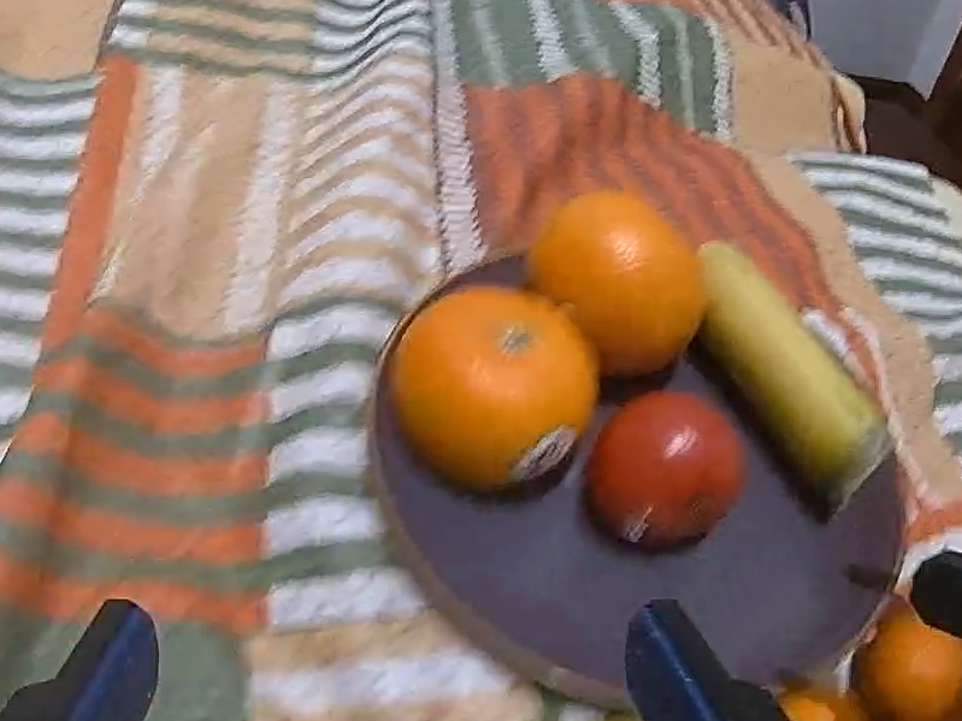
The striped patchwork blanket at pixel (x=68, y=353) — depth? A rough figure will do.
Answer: 9 in
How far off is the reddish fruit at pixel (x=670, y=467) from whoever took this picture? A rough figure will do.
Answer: 8 in
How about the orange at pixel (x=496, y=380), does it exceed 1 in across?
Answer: yes
